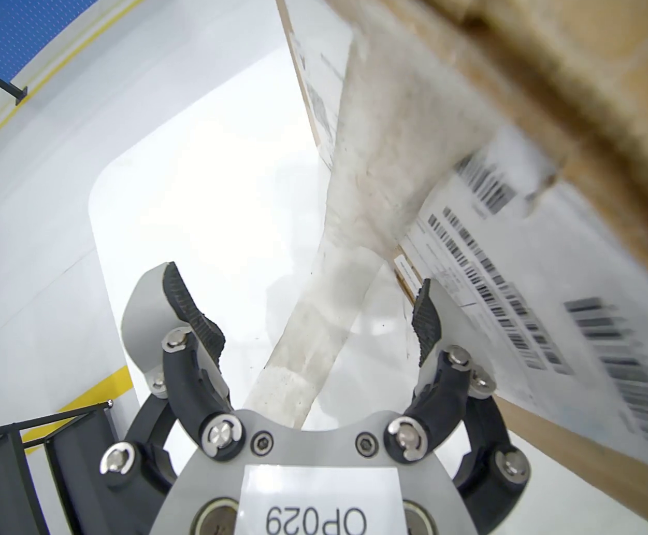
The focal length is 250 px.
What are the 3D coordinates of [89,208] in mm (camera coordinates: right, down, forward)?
(-269, -69, 260)

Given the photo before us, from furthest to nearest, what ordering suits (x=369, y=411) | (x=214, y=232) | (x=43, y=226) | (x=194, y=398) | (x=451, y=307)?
(x=43, y=226)
(x=214, y=232)
(x=369, y=411)
(x=451, y=307)
(x=194, y=398)

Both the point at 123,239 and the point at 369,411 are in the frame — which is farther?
the point at 123,239

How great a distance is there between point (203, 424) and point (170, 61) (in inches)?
73.98

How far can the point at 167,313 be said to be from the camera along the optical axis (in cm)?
7.6

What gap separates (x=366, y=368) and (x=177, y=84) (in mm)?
1660

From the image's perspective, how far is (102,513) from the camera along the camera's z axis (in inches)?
29.74

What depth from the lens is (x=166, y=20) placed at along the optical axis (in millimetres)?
1382

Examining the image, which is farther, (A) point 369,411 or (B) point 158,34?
(B) point 158,34

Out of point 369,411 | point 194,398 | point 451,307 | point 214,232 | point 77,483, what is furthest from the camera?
point 77,483

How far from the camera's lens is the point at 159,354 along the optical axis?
7.5 cm

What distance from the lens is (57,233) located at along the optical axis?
114.8 centimetres

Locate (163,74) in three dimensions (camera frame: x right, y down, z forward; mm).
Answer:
(-878, -1060, 1258)

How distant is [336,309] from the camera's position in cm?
19.2

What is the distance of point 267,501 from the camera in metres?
0.04

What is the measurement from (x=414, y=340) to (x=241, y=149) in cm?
23.4

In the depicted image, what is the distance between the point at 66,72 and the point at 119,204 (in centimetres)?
243.6

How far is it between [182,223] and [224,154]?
81 mm

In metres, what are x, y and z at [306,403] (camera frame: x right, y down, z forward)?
(-0.013, 0.102, 0.183)

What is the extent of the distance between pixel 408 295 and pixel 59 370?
61.04 inches

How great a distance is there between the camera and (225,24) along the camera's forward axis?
1260 mm

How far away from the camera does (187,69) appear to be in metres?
1.23
